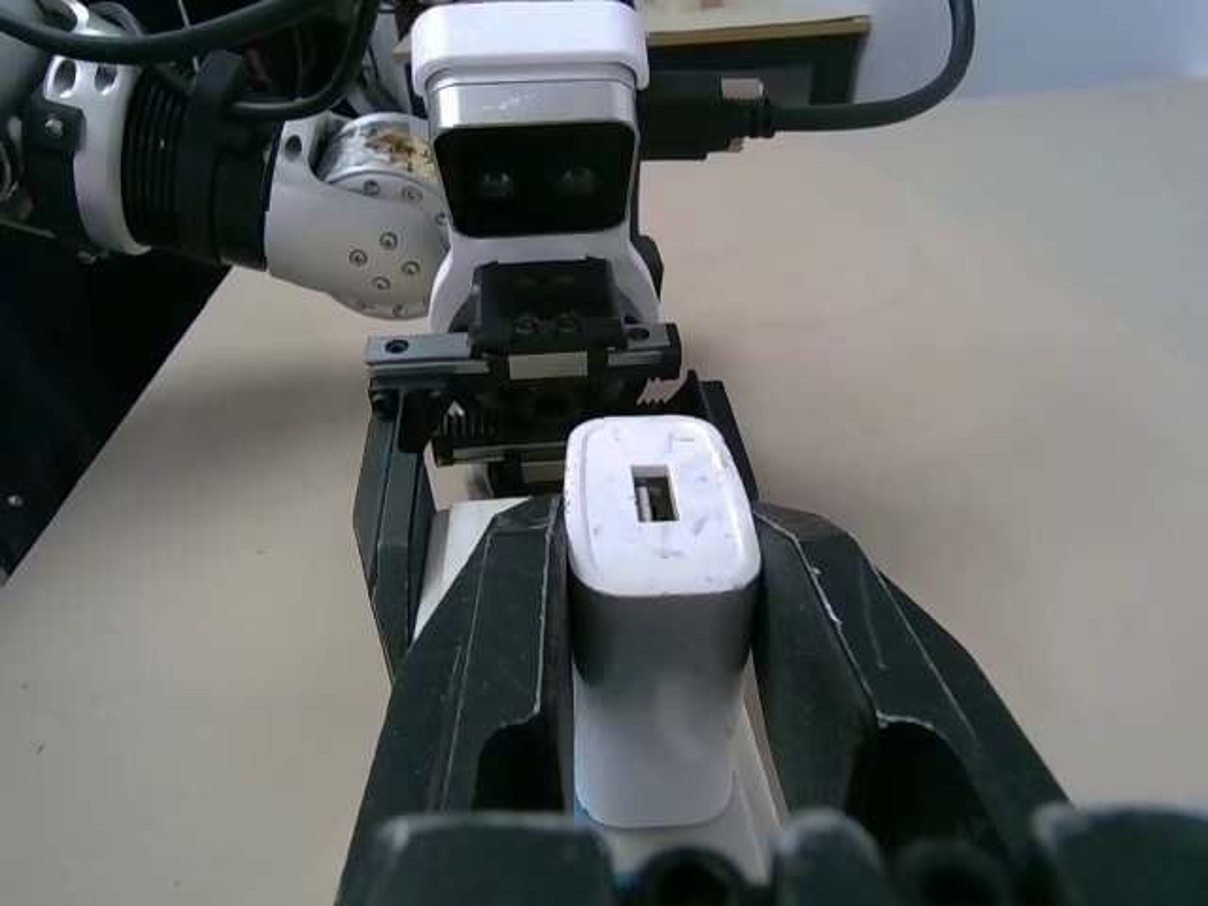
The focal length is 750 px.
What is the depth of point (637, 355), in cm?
16.4
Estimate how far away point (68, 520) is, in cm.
22.8
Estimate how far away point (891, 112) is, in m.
0.178
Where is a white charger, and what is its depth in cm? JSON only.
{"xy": [661, 623], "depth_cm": 8.2}
